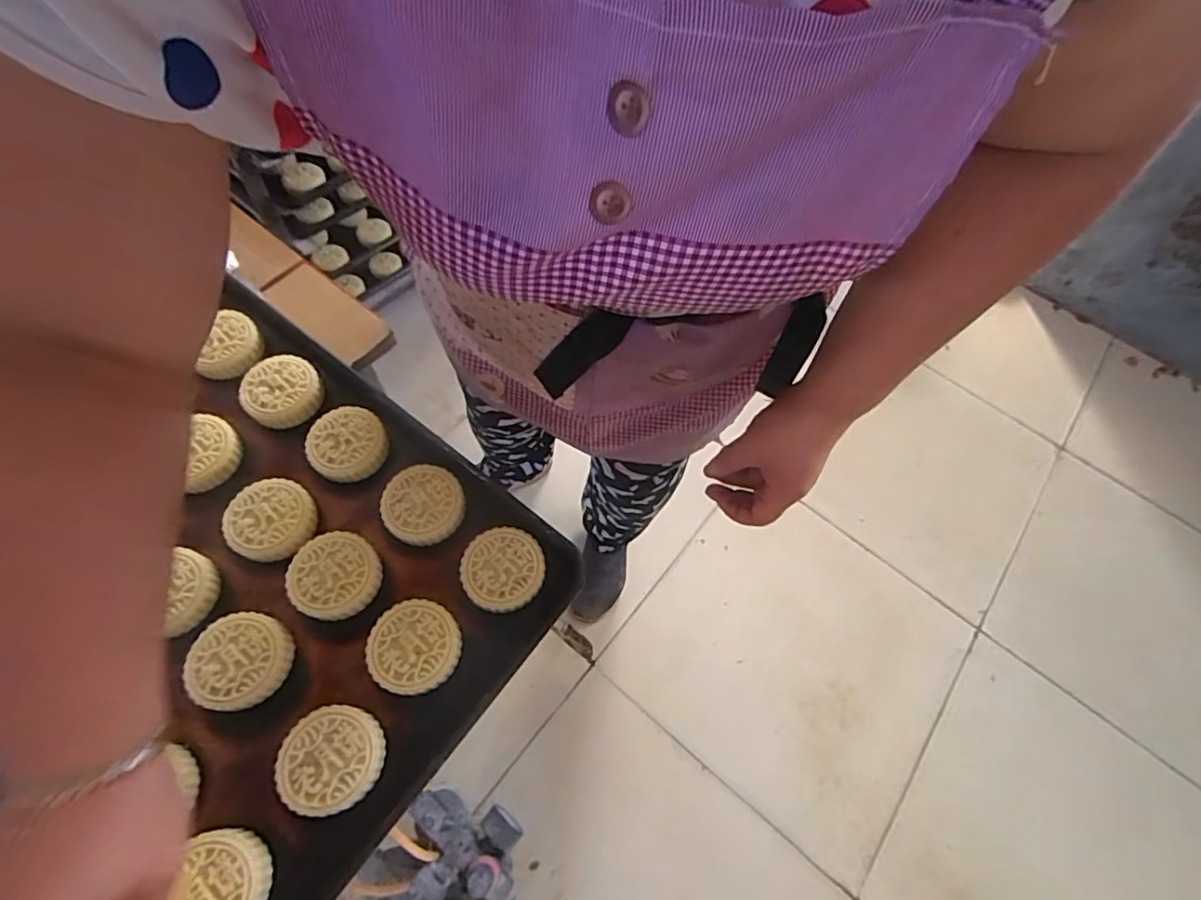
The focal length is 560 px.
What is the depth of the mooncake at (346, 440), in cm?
53.3
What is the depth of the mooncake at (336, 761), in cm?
41.9
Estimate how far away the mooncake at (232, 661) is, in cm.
44.5
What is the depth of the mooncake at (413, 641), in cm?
45.9
